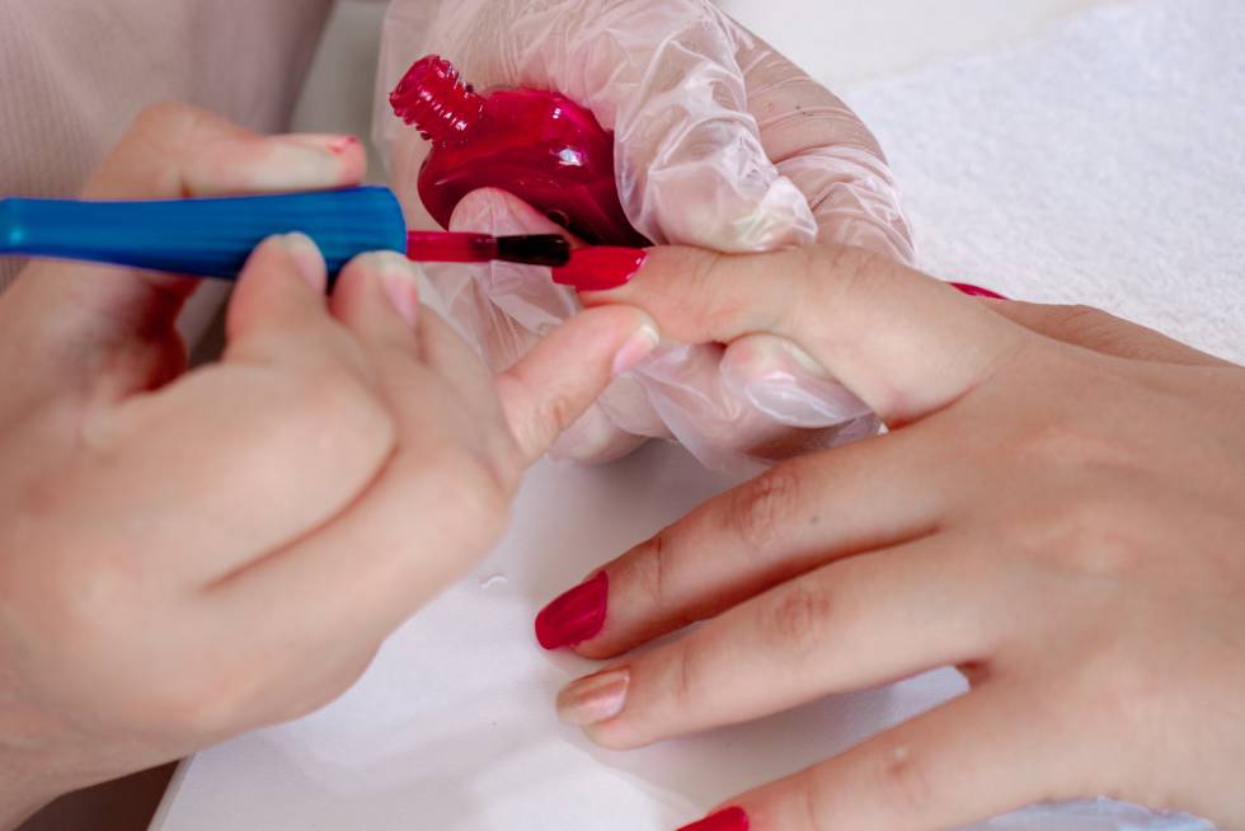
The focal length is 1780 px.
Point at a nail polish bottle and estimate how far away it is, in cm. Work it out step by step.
Position in the image: (513, 151)
Edges: (394, 93), (648, 243)
Size in pixels = sqrt((648 - 394)^2 + (243 - 93)^2) = 295 px
True size: about 4.7 cm
Depth = focal length * true size / size in pixels = 1780 * 4.7 / 295 = 28.4 cm
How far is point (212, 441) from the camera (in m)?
0.205
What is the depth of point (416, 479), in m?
0.213
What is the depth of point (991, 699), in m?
0.246
